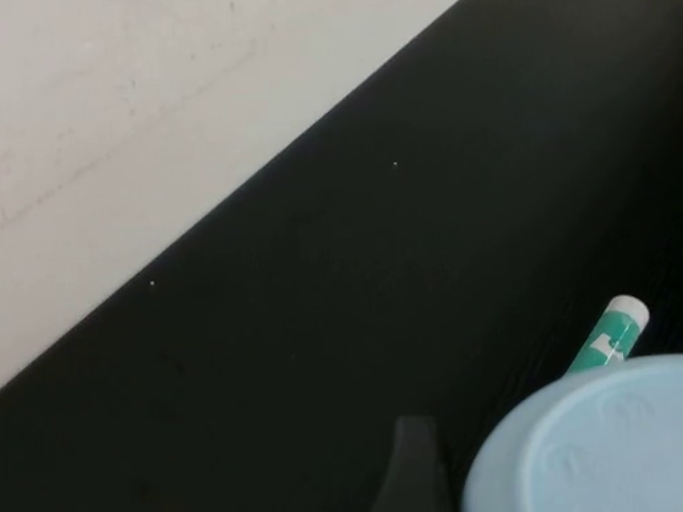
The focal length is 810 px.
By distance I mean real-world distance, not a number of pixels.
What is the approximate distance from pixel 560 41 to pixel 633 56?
52 millimetres

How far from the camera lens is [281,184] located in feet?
1.589

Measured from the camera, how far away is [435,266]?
440 mm

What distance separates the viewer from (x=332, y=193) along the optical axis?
0.480 meters

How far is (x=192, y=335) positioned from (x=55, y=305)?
2.68 inches

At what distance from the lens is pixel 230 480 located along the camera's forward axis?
14.09 inches

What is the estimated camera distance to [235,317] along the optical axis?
0.419 m

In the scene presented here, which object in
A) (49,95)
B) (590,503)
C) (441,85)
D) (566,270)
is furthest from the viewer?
(441,85)

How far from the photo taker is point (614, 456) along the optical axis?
0.087 metres

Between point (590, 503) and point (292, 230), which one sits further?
point (292, 230)

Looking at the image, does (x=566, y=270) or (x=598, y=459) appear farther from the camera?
(x=566, y=270)

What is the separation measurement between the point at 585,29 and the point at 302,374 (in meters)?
0.360

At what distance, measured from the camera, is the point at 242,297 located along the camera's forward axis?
42.8cm

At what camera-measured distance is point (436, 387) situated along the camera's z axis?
1.274ft

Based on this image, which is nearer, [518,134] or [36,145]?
[36,145]

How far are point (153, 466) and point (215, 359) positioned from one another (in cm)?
6.1

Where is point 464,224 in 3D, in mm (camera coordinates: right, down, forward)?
(70, -18, 462)

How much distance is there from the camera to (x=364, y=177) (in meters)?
0.490

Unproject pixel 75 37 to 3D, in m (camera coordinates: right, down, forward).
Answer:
(-0.110, -0.090, 0.343)

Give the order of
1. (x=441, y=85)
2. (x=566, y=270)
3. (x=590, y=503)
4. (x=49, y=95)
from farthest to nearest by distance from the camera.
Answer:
(x=441, y=85), (x=566, y=270), (x=49, y=95), (x=590, y=503)

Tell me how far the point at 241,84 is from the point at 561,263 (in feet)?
0.644

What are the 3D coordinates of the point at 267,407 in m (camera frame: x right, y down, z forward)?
(-0.035, 0.072, 0.382)

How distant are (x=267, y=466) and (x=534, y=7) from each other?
16.59 inches
